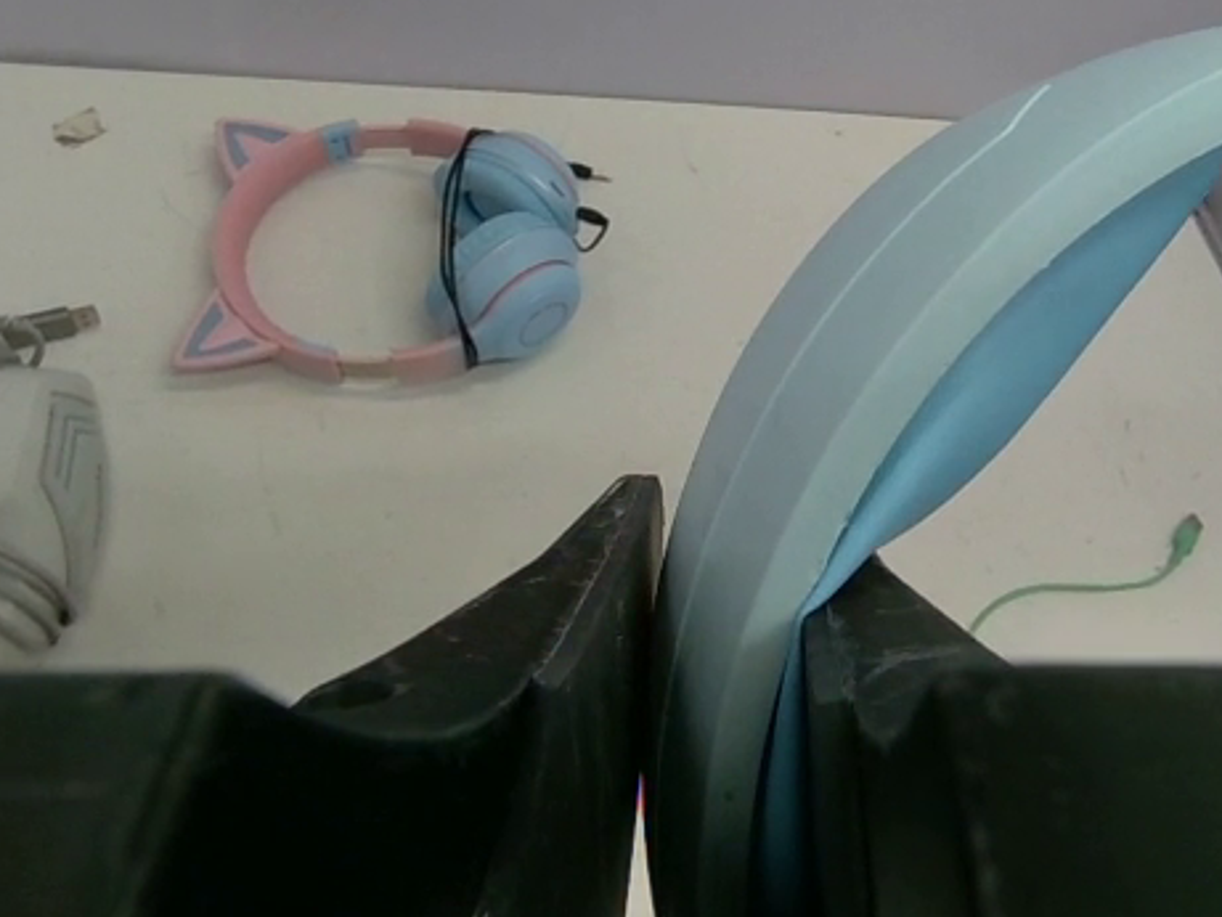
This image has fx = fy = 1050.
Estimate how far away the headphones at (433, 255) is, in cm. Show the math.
Real span ≈ 20.2 cm
Edges: (213, 240), (575, 265)
Apparent span = √((575 − 213)² + (265 − 240)²) = 363 px
Depth = focal length × real span / apparent span = 1050 × 20.2 / 363 = 58.4 cm
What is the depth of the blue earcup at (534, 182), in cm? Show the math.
Real span ≈ 6.5 cm
Edges: (462, 182), (576, 182)
Apparent span = 576 − 462 = 114 px
Depth = focal length × real span / apparent span = 1050 × 6.5 / 114 = 59.9 cm
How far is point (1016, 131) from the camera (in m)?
0.107
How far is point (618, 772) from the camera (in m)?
0.109
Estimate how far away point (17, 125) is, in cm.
60.2
